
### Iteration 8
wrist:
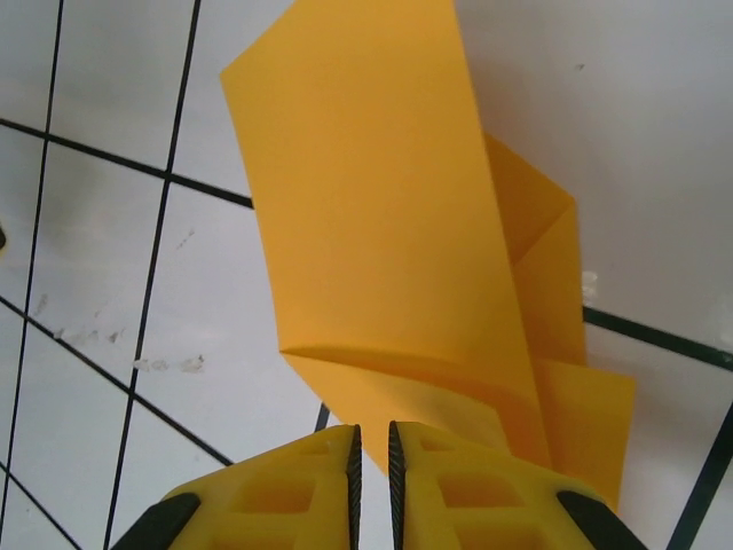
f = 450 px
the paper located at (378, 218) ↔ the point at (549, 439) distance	64mm.

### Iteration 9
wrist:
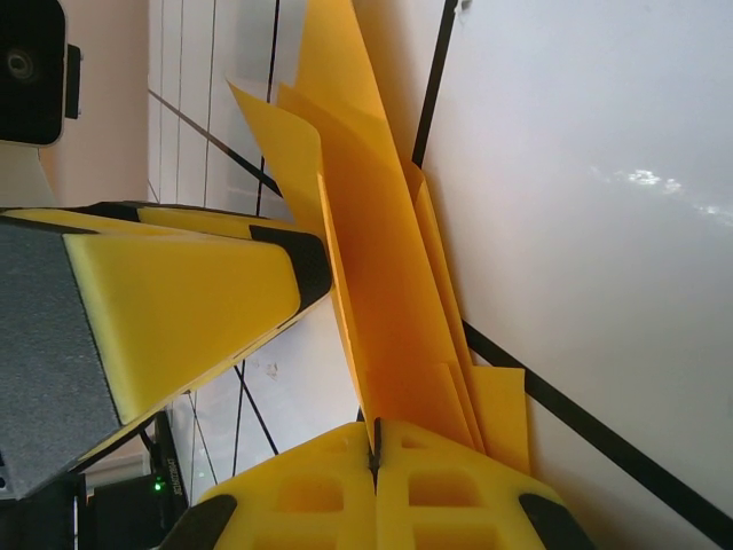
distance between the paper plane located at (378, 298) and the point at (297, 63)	90mm.
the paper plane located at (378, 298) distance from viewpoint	104mm.

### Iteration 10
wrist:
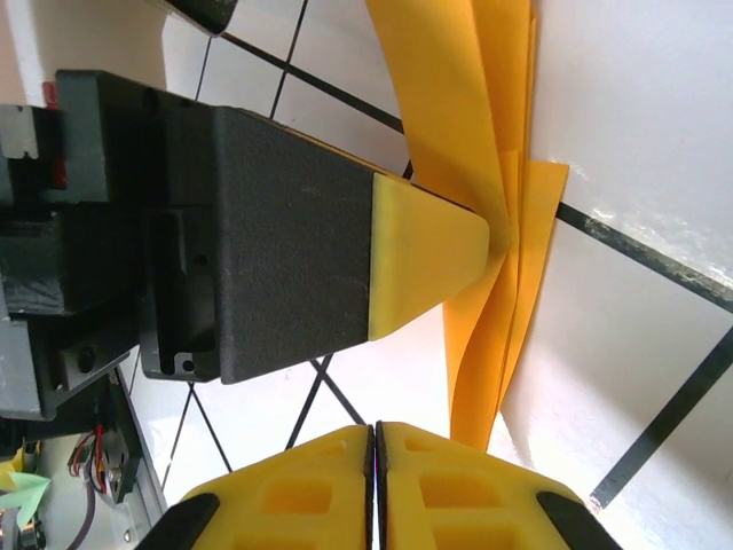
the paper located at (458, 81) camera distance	131mm.

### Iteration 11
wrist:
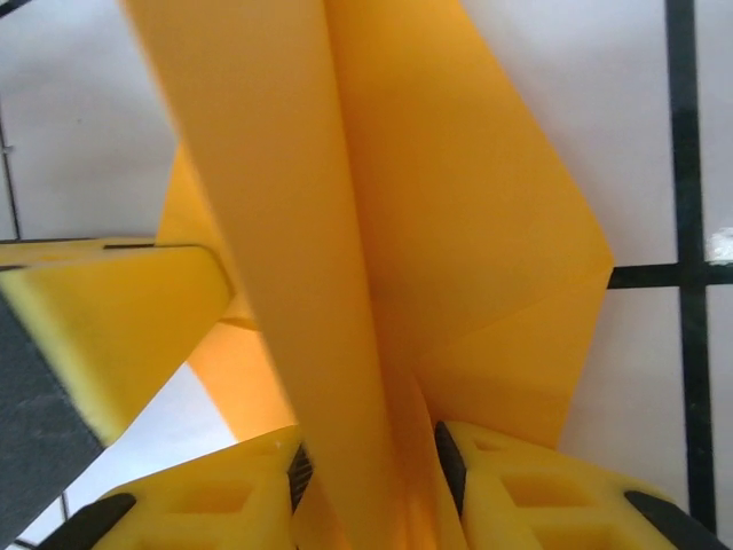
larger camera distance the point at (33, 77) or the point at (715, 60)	The point at (33, 77).
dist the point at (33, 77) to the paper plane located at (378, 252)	138mm.
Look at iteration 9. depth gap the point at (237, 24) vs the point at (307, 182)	76mm.
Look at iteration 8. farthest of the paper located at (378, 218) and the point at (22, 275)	The point at (22, 275).
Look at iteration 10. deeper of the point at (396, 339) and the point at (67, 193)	The point at (396, 339).
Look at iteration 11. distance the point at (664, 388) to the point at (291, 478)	66mm.
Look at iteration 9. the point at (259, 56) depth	180mm.
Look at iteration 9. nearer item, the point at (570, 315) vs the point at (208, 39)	The point at (570, 315).
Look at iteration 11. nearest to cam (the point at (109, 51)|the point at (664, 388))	The point at (664, 388).
